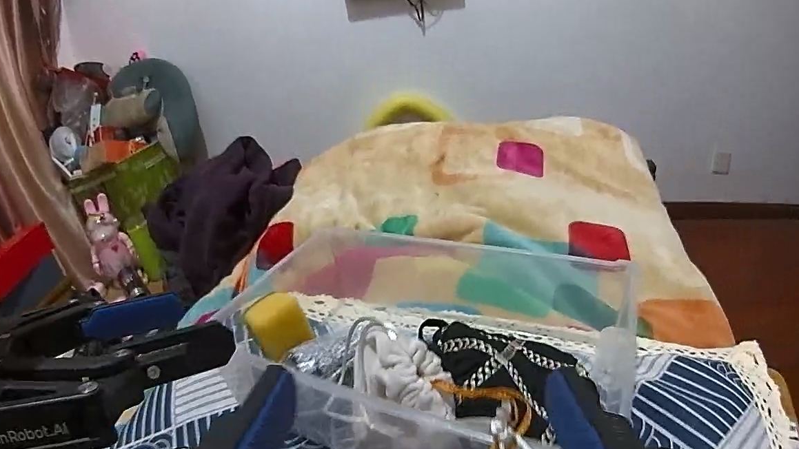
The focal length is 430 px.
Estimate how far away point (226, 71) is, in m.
1.470
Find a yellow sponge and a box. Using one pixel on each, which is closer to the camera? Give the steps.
Yellow sponge: at (276, 320), depth ≈ 27.4 cm
Box: at (340, 422), depth ≈ 22.0 cm
Comparison: 22.0 < 27.4
Closer to the camera: box
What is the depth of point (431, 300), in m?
0.389
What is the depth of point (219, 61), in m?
1.445
